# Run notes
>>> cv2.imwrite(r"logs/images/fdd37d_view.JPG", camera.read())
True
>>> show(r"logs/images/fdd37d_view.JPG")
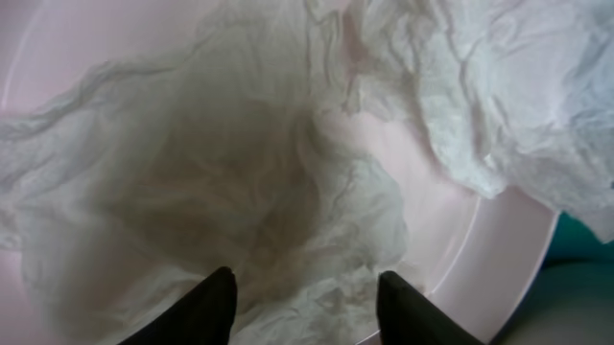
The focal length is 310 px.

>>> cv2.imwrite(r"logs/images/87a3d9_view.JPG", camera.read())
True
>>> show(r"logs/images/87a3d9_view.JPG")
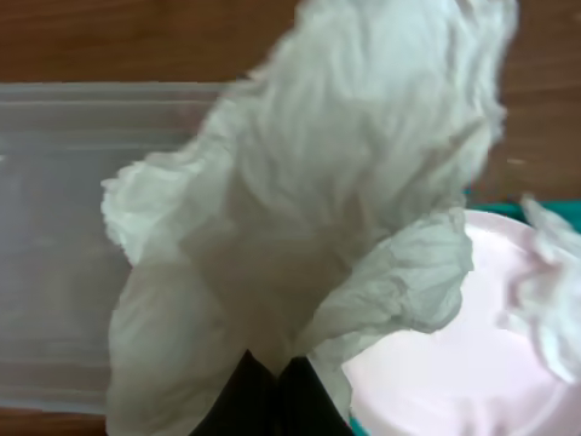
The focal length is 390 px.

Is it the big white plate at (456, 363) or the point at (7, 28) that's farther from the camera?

The point at (7, 28)

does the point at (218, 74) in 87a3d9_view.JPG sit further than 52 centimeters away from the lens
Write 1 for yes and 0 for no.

0

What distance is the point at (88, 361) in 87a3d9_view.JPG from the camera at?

31.1 centimeters

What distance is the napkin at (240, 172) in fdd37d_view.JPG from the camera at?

10.1 centimeters

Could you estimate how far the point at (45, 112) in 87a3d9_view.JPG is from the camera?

25.8 centimeters

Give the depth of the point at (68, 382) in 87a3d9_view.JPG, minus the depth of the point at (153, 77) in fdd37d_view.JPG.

21.9 centimeters

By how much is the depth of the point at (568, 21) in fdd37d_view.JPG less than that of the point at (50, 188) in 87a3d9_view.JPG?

24.6 centimeters

